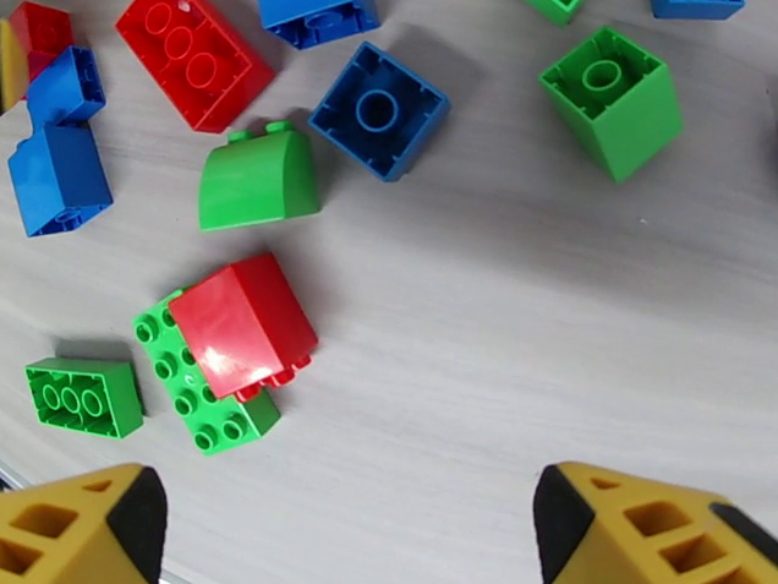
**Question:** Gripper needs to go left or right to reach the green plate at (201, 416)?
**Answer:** left

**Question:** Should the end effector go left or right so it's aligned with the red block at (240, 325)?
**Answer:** left

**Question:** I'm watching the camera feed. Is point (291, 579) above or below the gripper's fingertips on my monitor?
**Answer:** below

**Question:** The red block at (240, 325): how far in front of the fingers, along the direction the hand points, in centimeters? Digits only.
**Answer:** 7.4

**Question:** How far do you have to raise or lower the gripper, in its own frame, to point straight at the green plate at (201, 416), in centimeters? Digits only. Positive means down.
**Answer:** 6.0

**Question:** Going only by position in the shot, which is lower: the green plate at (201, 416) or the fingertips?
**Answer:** the fingertips

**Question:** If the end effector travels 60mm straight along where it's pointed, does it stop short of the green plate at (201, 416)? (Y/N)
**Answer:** Y

